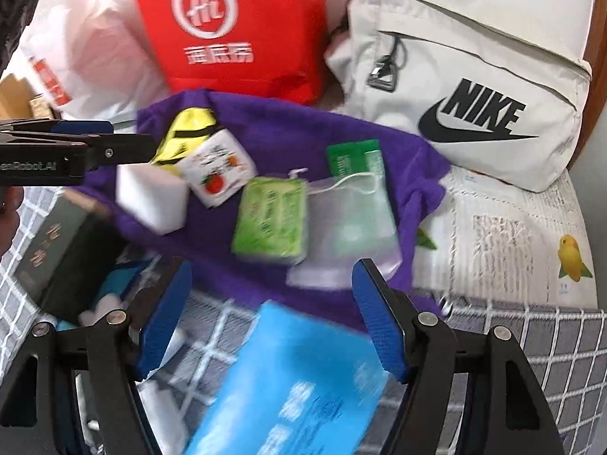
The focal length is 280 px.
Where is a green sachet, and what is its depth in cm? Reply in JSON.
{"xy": [269, 234], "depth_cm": 21.6}
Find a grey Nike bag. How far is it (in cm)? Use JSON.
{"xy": [456, 70], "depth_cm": 21.0}
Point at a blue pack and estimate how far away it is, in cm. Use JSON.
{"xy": [297, 399], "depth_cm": 11.6}
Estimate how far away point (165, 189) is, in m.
0.23
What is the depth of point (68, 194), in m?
0.24
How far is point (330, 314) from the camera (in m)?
0.18
